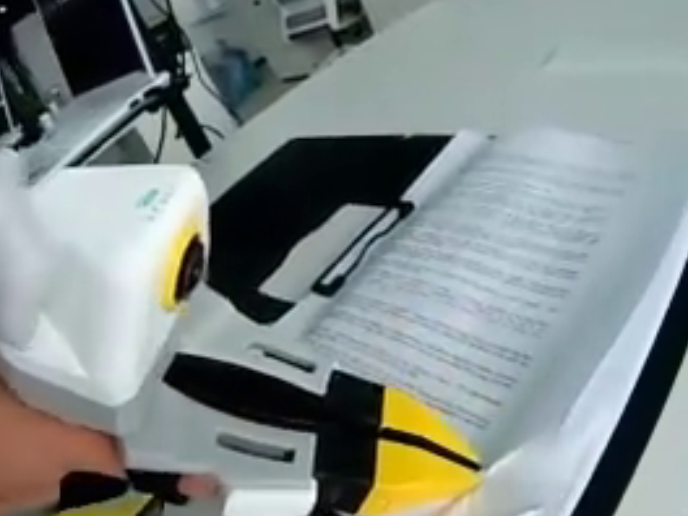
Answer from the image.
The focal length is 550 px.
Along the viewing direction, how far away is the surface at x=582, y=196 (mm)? About 315 mm from the camera.
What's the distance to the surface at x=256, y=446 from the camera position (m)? 0.175 m, roughly.
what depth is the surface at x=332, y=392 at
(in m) 0.202 m or so.
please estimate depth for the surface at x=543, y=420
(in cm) It's about 20.4 cm away.
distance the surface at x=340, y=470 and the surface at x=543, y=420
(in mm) I'd say 86 mm.
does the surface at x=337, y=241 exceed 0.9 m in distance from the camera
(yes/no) no
